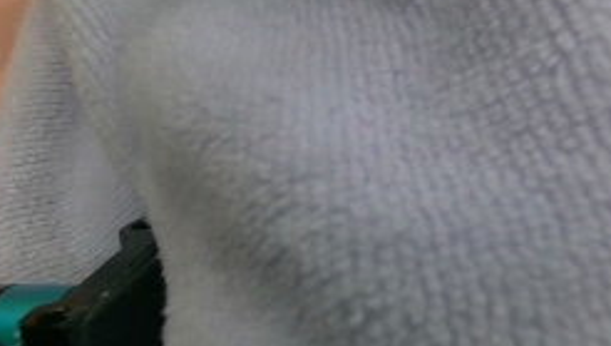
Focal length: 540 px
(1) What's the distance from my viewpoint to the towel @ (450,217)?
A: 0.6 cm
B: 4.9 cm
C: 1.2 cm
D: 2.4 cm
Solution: B
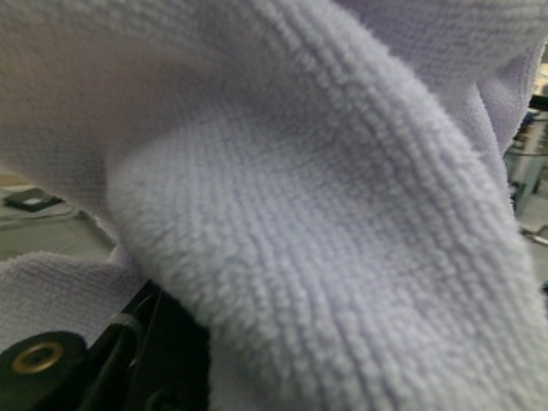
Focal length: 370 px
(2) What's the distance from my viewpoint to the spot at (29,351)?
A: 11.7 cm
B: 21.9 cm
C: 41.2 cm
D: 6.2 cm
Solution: D
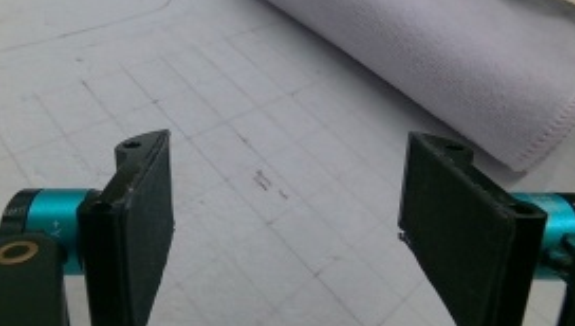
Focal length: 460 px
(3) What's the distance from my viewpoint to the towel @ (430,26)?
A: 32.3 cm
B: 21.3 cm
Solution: B
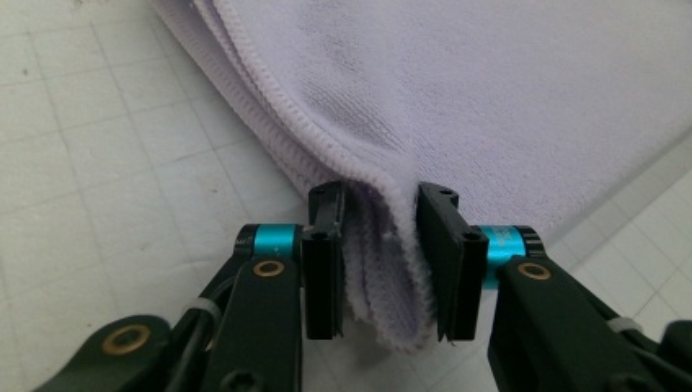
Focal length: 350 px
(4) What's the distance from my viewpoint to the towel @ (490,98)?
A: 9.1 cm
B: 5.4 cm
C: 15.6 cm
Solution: C
